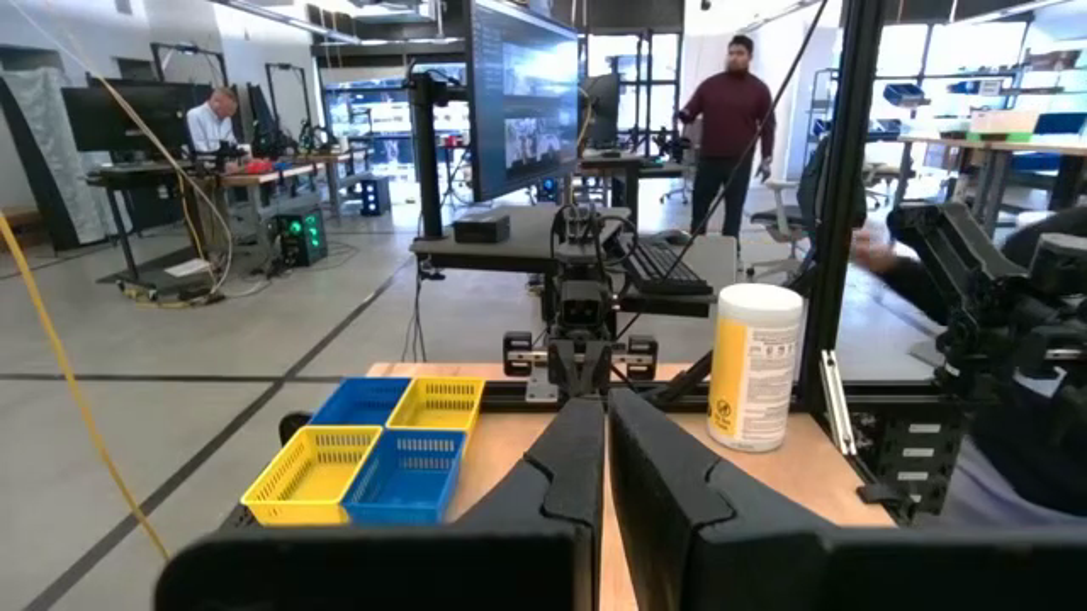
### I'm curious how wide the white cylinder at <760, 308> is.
Roughly 101mm.

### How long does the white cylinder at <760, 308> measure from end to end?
Roughly 226mm.

